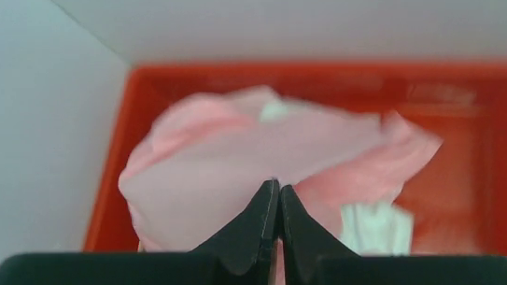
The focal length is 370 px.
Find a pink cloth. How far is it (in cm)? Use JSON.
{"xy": [206, 155], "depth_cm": 37.9}
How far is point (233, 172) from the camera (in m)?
0.37
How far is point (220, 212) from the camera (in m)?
0.36
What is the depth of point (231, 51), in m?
0.39
